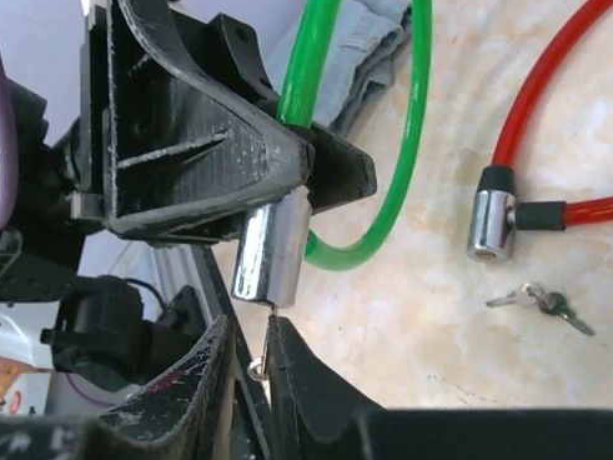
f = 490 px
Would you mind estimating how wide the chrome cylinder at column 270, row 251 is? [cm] 2.0 cm
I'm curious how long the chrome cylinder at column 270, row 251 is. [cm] 3.1 cm
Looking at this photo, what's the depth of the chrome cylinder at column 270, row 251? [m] 0.153 m
